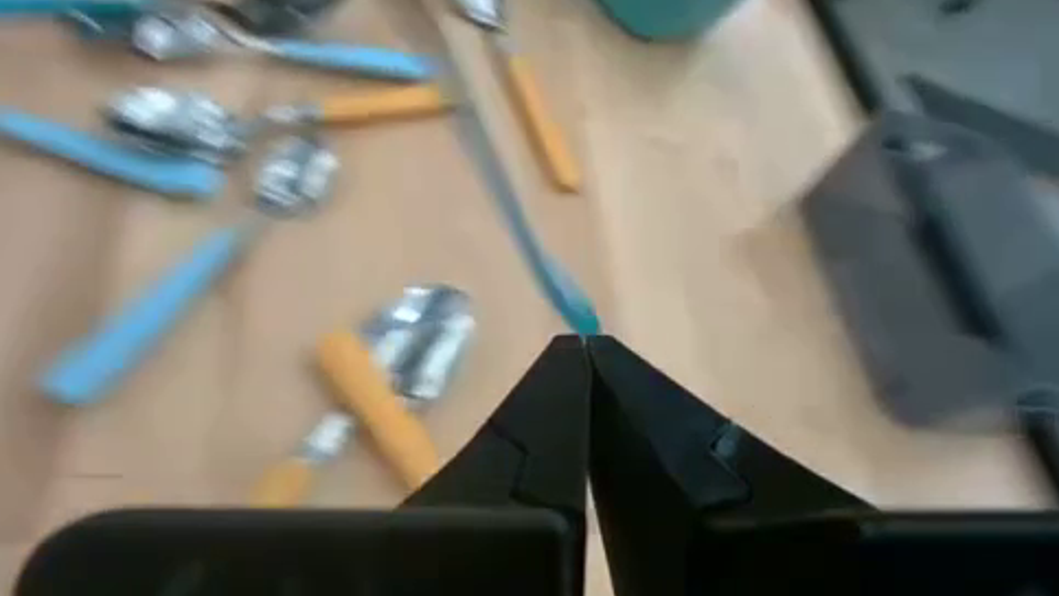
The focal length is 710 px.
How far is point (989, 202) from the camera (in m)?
0.498
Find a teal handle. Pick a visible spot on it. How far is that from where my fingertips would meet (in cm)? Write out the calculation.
Where the fingertips would meet: at (583, 360), depth ≈ 10.9 cm
Teal handle: at (110, 349), depth ≈ 25.0 cm
Ahead = object depth - fingertip depth = 25.0 - 10.9 = 14.1 cm
Right of the fingertips ≈ -15.4 cm
Down from the fingertips ≈ 2.0 cm
Distance = √(ahead² + right² + down²) = √(14.1² + (-15.4)² + 2.0²) = 21.0 cm
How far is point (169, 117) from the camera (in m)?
0.298
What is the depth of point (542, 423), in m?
0.074
